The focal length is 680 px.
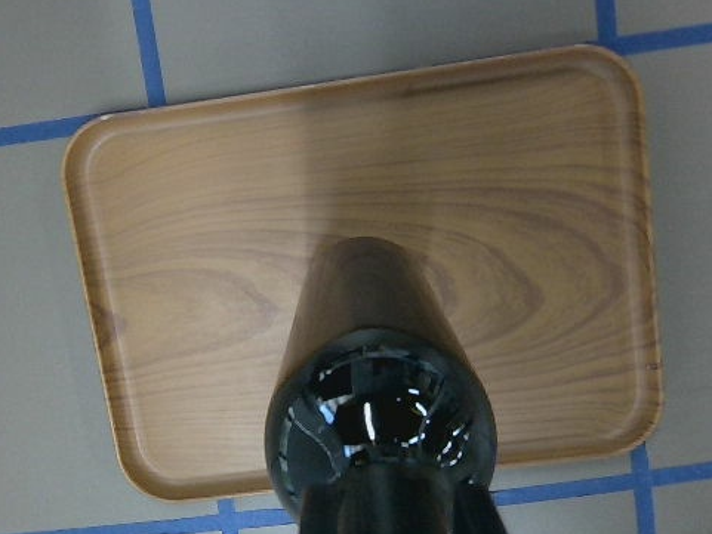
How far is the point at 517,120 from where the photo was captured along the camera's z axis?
1.197ft

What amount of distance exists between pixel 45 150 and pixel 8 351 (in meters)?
0.120

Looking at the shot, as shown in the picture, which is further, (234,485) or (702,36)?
(234,485)

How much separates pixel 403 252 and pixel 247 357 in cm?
10.8

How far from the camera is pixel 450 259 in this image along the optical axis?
0.377 metres

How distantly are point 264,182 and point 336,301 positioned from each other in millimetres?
133

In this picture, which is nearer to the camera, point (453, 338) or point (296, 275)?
point (453, 338)

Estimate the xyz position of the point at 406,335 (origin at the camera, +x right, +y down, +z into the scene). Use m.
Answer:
(0.016, 0.021, 0.213)

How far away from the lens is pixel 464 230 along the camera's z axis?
375mm

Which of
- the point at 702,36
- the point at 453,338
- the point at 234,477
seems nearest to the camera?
the point at 453,338

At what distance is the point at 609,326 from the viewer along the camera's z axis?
1.244 ft

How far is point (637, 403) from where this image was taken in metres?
0.383

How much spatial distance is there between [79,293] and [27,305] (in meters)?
0.032

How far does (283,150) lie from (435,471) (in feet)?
0.751

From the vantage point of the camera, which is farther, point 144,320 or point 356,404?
point 144,320

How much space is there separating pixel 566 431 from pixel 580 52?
8.12 inches

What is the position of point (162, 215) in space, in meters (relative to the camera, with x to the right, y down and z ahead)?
(-0.108, -0.029, 0.379)

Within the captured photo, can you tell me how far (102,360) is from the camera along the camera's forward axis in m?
0.388

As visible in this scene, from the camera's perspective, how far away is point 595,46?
0.356 meters

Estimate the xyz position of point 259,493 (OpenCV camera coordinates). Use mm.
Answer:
(-55, 131, 391)

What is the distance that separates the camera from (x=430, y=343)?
21.1cm

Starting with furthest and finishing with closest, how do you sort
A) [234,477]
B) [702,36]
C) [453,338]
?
1. [234,477]
2. [702,36]
3. [453,338]

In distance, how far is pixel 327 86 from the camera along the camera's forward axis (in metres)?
0.365
